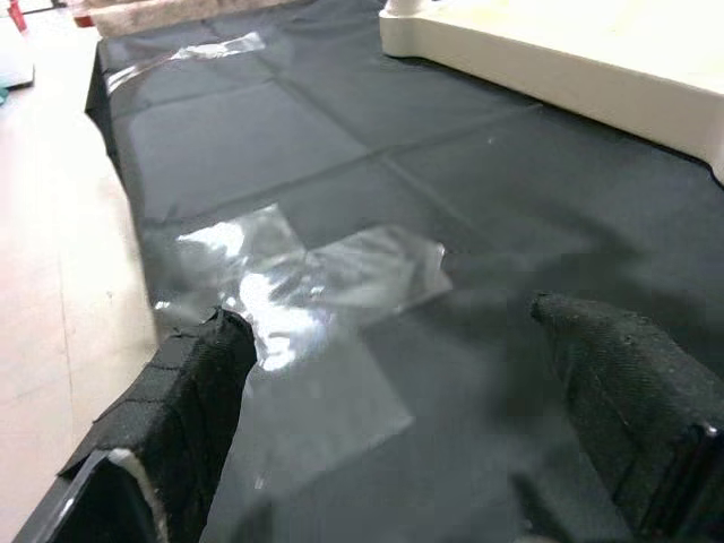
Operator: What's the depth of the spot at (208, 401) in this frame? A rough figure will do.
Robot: 8 centimetres
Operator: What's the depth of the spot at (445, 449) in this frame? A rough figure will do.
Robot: 14 centimetres
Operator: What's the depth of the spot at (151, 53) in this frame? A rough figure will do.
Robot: 55 centimetres
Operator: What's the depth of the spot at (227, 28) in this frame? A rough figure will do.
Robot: 61 centimetres
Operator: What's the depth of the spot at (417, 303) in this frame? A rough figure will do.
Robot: 19 centimetres
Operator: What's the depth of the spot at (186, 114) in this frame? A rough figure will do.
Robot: 38 centimetres
